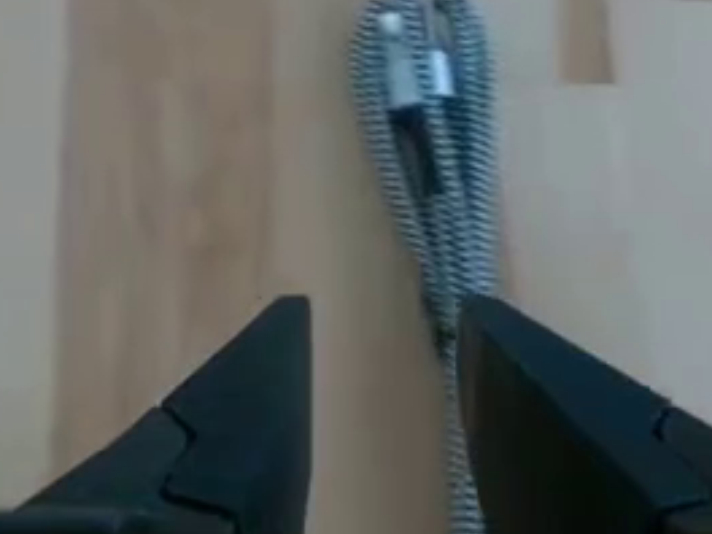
The distance from the camera to the spot at 691,152 is 0.223 metres.
The distance between the lens and the spot at 594,4 is 0.222 metres.
The spot at 295,244 and the spot at 39,476 sit about 0.069 metres from each other.
The spot at 28,52 appears at a camera distance of 0.179 metres.
Along the camera's viewing axis, the spot at 349,93 is 0.199 metres out.
